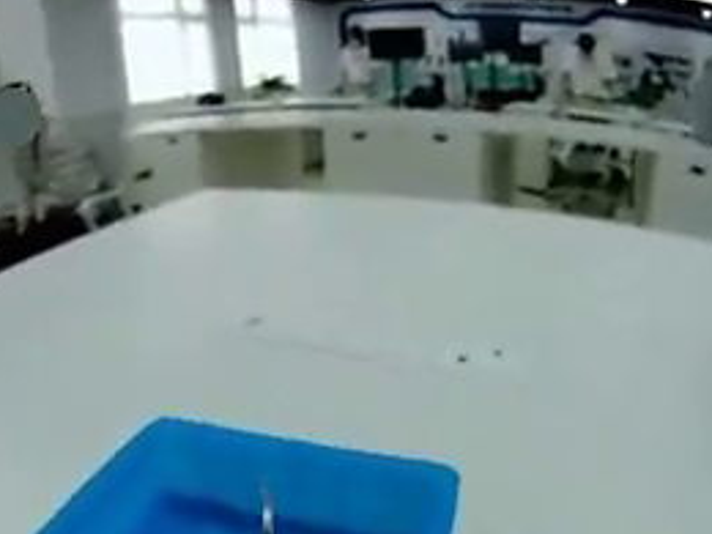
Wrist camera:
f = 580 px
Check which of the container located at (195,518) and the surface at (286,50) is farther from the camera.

the surface at (286,50)

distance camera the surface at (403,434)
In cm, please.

36.7 cm

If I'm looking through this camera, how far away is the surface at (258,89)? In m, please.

5.746 m

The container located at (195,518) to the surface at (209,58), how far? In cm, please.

633.4 cm

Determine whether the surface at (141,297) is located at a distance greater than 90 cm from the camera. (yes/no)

no

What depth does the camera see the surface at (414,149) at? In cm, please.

263.5 cm

